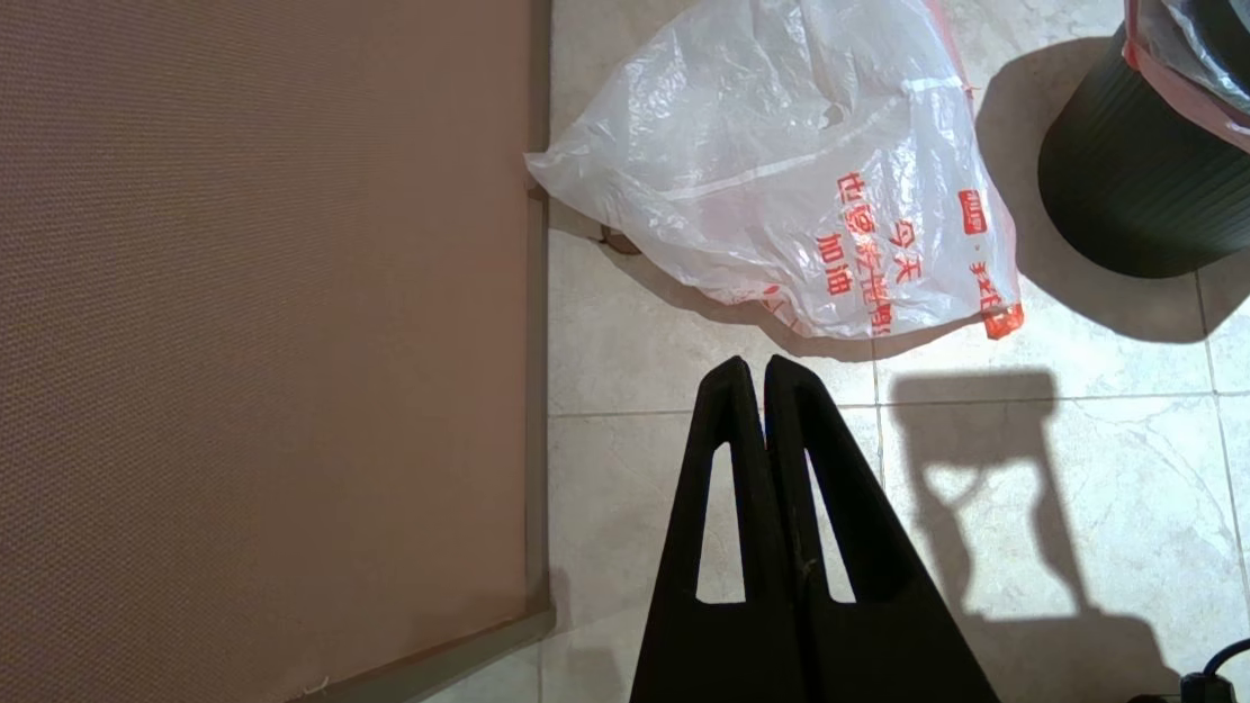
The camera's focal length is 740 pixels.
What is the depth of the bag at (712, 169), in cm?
61.5
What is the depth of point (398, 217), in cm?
42.2
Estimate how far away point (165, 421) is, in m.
0.262
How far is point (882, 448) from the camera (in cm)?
66.4
